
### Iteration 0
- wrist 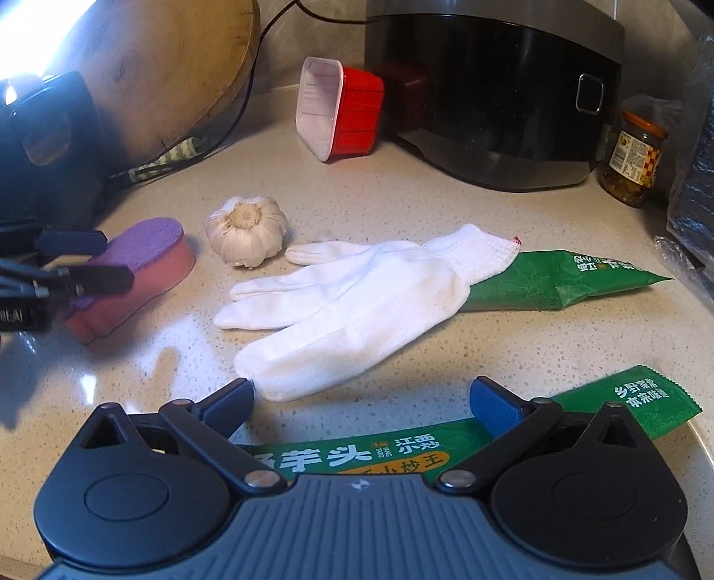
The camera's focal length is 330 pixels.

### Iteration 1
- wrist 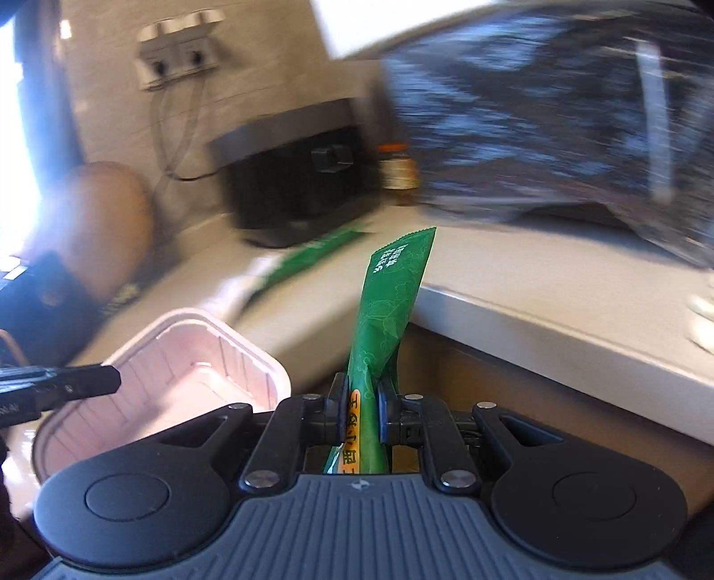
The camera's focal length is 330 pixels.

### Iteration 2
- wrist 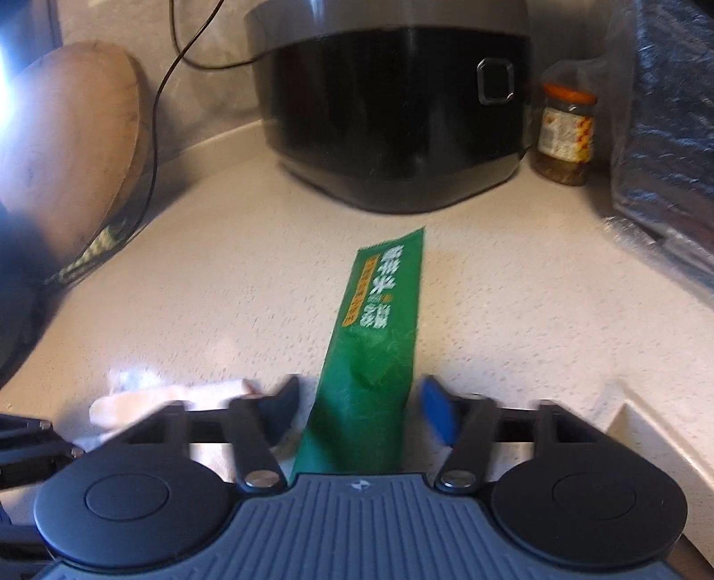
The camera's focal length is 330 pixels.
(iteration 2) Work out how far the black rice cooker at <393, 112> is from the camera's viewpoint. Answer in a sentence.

Relative to the camera, the black rice cooker at <393, 112> sits at a depth of 23.4 centimeters.

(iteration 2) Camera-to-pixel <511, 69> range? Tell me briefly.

Pixel <511, 69> is at a depth of 22.0 centimeters.

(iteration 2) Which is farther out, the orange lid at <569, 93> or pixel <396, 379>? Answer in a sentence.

Comparing pixel <396, 379> and the orange lid at <569, 93>, the more distant object is the orange lid at <569, 93>.

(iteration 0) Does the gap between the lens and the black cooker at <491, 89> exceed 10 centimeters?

Yes

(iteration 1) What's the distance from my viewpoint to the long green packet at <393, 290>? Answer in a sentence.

In camera coordinates, the long green packet at <393, 290> has a depth of 14.1 centimeters.

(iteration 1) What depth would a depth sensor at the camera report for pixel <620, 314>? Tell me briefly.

Pixel <620, 314> is at a depth of 21.0 centimeters.

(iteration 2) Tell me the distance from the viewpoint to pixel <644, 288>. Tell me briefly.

Pixel <644, 288> sits 19.7 centimeters from the camera.

